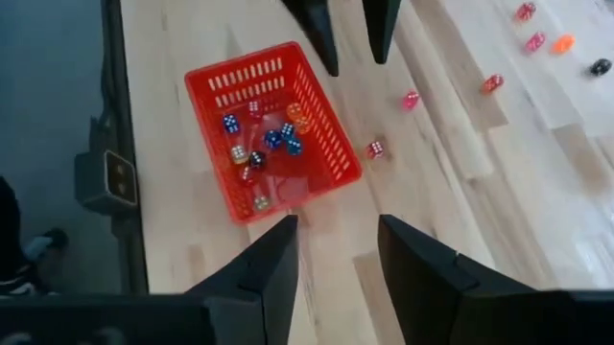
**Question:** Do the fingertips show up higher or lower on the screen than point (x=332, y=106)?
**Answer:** lower

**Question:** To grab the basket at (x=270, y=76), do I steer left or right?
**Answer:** left

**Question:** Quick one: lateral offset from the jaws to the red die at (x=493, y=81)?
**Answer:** right: 199 millimeters

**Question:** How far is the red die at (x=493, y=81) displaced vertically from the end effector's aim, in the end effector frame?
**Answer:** up: 28 millimeters

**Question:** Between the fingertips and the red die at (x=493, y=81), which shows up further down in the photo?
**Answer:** the fingertips

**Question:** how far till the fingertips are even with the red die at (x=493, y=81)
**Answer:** approximately 279 millimeters

